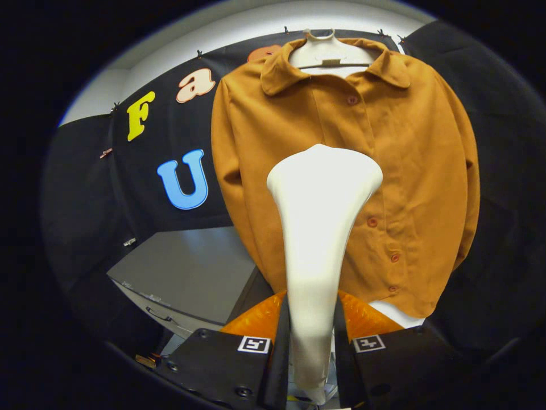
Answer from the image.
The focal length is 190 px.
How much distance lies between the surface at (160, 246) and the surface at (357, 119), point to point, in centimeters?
63.1 cm
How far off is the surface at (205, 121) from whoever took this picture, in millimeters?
788 mm
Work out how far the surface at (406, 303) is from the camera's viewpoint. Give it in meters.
0.240 m
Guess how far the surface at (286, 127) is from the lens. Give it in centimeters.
24.3 cm
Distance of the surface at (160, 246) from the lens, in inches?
20.0 in
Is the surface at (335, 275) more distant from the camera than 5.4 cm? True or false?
True
